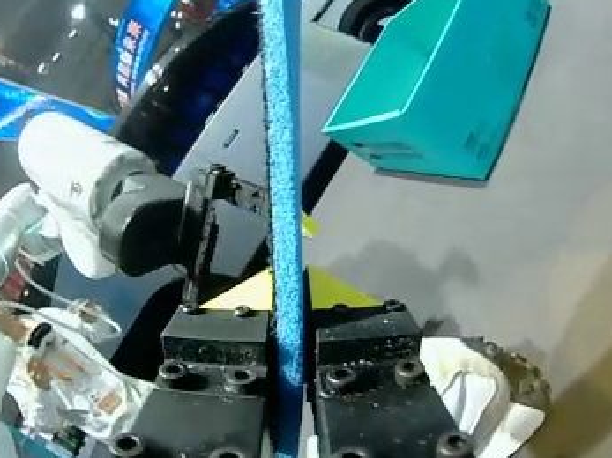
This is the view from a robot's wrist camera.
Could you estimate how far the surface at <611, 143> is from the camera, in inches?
9.7 inches.
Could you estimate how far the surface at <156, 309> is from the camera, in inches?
103.7 inches.
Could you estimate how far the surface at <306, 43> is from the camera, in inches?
29.3 inches.
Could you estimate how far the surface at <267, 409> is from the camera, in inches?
2.8 inches.
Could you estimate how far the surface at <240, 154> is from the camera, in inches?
98.9 inches.
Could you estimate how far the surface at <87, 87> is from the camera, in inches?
213.7 inches.
